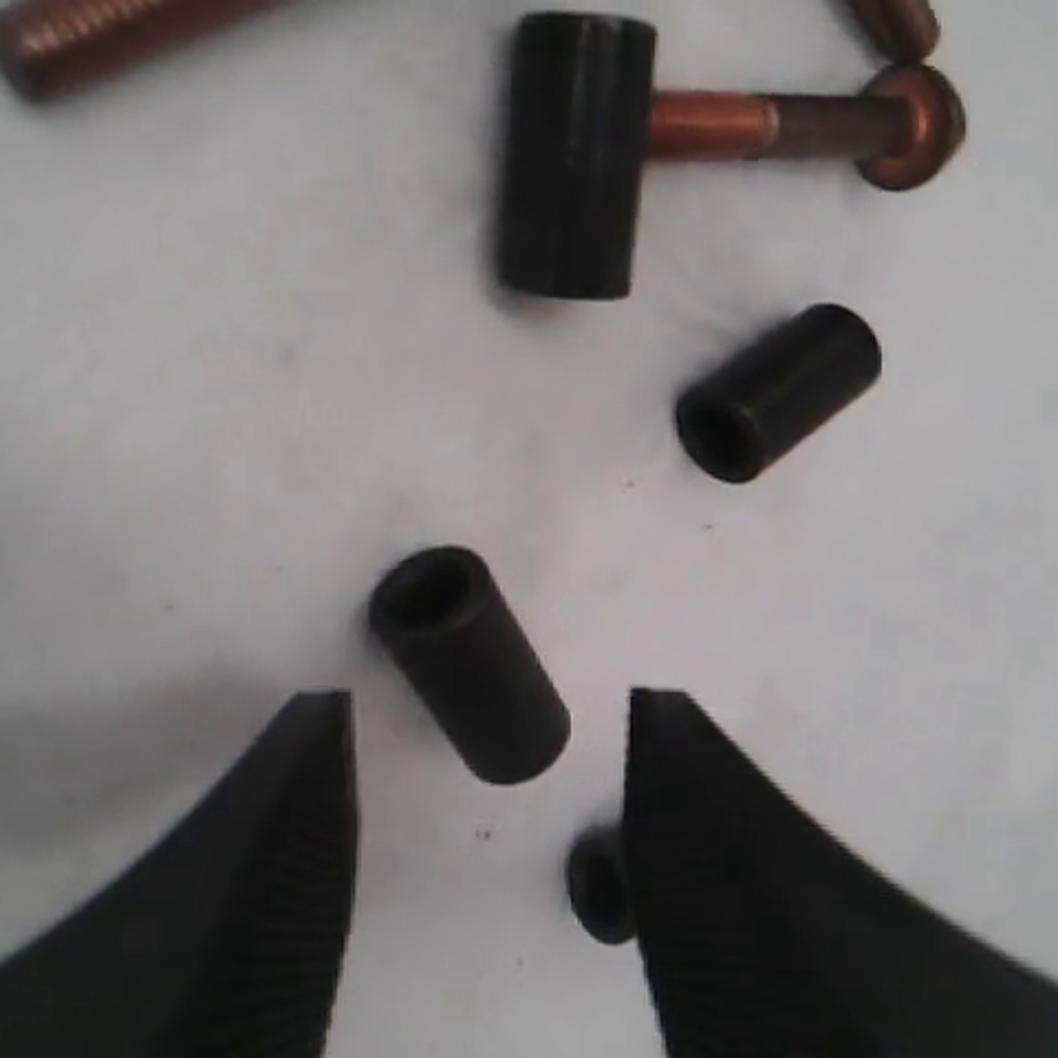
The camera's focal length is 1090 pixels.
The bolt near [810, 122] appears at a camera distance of 170 mm.
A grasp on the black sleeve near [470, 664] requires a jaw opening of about 18 mm.
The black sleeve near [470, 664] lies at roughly 149 mm from the camera.
